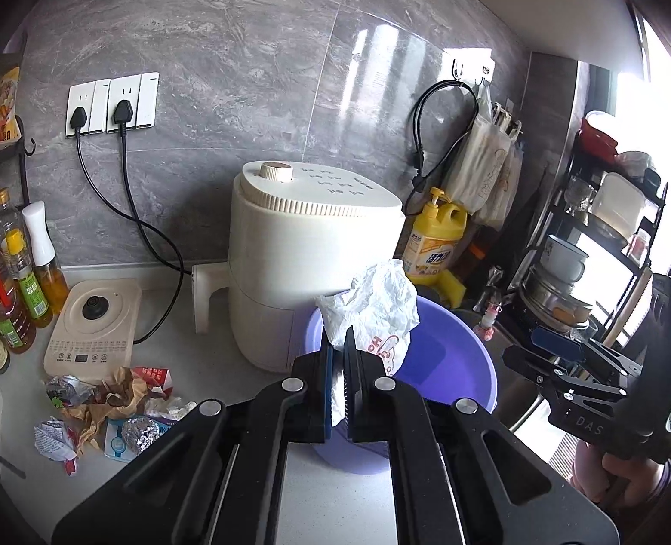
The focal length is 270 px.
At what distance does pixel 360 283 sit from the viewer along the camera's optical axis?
6.08 inches

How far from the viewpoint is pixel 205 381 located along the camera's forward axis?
1.039 feet

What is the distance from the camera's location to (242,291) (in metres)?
0.30

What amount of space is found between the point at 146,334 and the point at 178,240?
0.18m

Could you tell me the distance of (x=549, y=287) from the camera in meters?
0.47

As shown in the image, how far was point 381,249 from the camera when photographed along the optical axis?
0.987ft

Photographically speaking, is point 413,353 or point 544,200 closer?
point 413,353

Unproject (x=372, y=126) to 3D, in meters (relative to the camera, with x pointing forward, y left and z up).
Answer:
(0.439, -0.070, 0.274)

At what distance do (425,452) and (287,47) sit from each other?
0.48m

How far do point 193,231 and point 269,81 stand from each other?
0.29m

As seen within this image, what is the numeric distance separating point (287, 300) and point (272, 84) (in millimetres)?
335

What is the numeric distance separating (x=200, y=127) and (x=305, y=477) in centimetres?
50.6

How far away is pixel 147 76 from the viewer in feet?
0.76

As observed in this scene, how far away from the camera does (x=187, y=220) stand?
40.8 cm

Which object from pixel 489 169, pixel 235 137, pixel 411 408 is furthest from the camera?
pixel 489 169

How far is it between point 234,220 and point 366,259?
16.1cm

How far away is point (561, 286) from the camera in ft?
1.52

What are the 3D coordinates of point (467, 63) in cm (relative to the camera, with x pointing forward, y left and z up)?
(40.3, -30.3, 47.4)

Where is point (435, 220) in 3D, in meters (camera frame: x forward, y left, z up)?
(0.543, -0.219, 0.114)

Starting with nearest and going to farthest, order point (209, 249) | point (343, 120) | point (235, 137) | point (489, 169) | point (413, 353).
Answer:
point (413, 353)
point (235, 137)
point (343, 120)
point (209, 249)
point (489, 169)

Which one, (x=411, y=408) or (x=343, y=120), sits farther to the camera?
(x=343, y=120)

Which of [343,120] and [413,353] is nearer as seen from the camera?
[413,353]

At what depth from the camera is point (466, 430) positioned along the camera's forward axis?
5.5 cm
